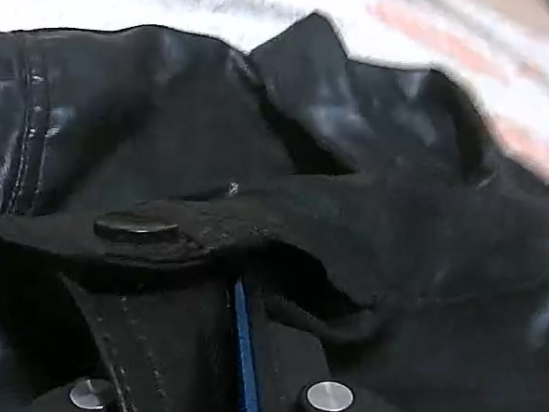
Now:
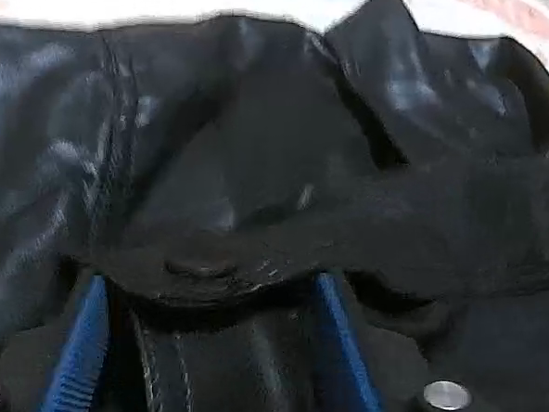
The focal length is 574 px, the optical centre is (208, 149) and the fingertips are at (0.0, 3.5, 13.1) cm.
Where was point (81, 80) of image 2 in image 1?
out of view
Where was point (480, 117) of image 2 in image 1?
[408, 146]
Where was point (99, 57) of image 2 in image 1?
[13, 62]
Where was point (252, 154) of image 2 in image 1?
[173, 173]
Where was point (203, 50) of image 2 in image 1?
[123, 61]
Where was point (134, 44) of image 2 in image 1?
[50, 49]
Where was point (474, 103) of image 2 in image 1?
[402, 132]
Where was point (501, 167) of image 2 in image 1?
[430, 189]
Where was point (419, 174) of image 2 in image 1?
[348, 183]
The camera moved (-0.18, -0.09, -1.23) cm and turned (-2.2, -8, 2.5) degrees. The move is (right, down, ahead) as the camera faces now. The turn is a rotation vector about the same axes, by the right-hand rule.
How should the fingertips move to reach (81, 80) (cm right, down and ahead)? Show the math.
Match in image 1: out of view, so can't triangulate
Depth by eye ≈ 21.1 cm
Right of the camera = (x − centre x) × depth ÷ focal length = (81 − 208) × 21.1 ÷ 574 = -4.7 cm
Down from the camera = (y − centre y) × depth ÷ focal length = (80 − 149) × 21.1 ÷ 574 = -2.5 cm
From the fingertips = (right, down, depth) − fingertips = (-4.7, -2.5, 21.1) − (0.0, 3.5, 13.1) = (-4.7, -6.0, 8.0) cm
Would closing now pinch that exact spot? no
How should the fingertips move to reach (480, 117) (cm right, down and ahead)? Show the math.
Match in image 1: (408, 146)
Lens distortion: too large to triangulate
Depth by eye ≈ 31.3 cm
Right of the camera ≈ 16.2 cm
Down from the camera ≈ -1.9 cm
From the fingertips = (right, down, depth) − fingertips = (16.2, -1.9, 31.3) − (0.0, 3.5, 13.1) = (16.2, -5.4, 18.2) cm
Would closing now pinch that exact spot? no
